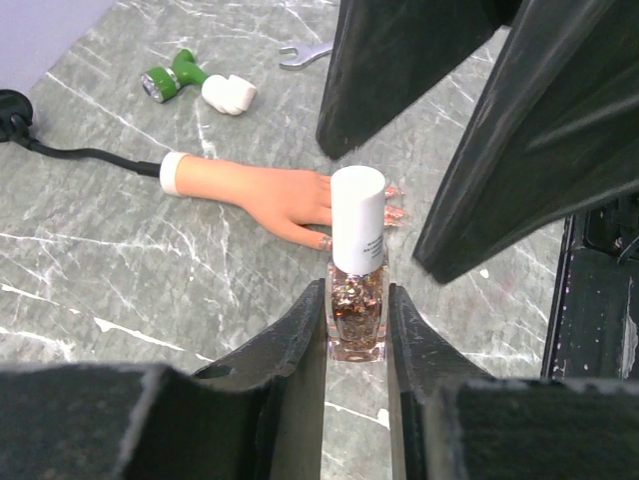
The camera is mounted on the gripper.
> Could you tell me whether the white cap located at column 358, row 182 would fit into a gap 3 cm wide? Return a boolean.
true
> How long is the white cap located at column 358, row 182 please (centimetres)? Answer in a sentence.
Judging from the image, the white cap located at column 358, row 182 is about 3.2 cm long.
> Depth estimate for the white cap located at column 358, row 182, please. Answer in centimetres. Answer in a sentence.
The range from the camera to the white cap located at column 358, row 182 is 11.9 cm.
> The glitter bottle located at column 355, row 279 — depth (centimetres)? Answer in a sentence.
In this image, the depth of the glitter bottle located at column 355, row 279 is roughly 13.2 cm.
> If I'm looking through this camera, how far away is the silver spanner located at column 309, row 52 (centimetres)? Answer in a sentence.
The camera depth at the silver spanner located at column 309, row 52 is 60.0 cm.
